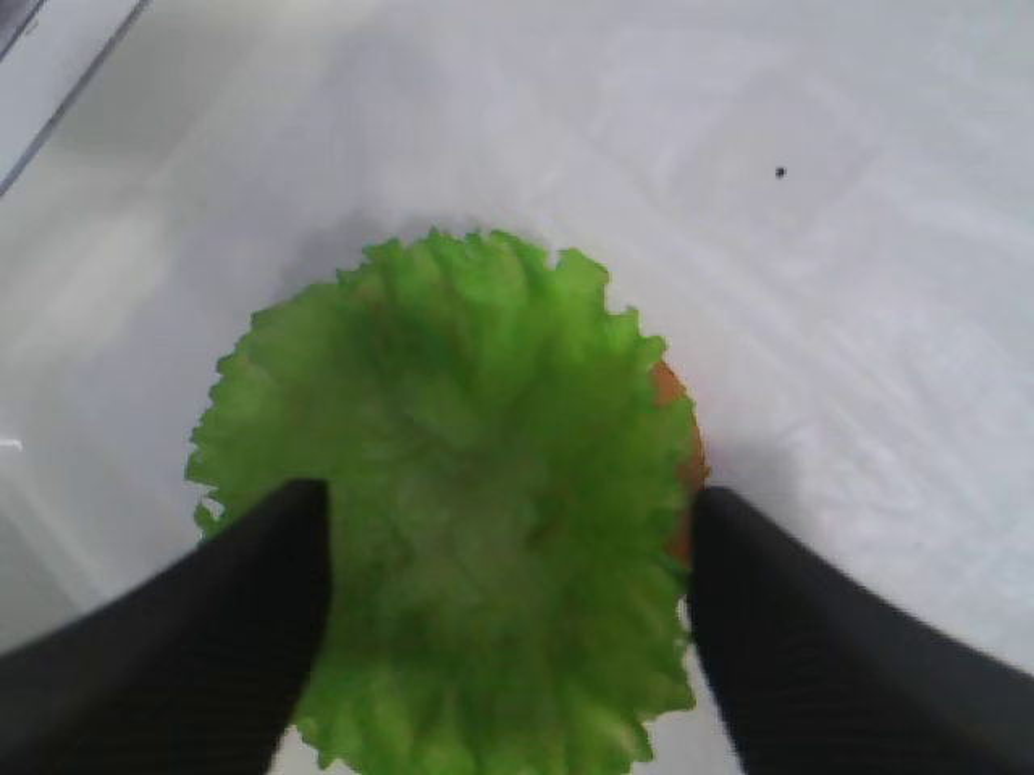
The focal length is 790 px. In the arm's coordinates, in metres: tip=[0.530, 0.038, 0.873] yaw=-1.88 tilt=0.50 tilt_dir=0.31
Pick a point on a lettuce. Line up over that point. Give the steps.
Lettuce: at (461, 517)
Where the gripper would land: (545, 509)
Gap right in the picture: about -0.015 m
Gap up in the picture: about -0.002 m
Picture right, in the arm's axes = (cos(yaw), sin(yaw)) = (cos(-1.88), sin(-1.88)) = (-0.304, -0.953)
Picture up, in the arm's axes = (-sin(yaw), cos(yaw)) = (0.953, -0.304)
Move = gap right * picture right + gap up * picture up = -0.015 * (-0.304, -0.953) + (-0.002) * (0.953, -0.304) = (0.003, 0.015) m
New position = tip + move = (0.530, 0.038) + (0.003, 0.015) = (0.533, 0.053) m
Distance to move = sqrt(0.003^2 + 0.015^2) = 0.015 m
Lined up to begin with (within 0.02 m)? 0.015 < 0.02, so yes
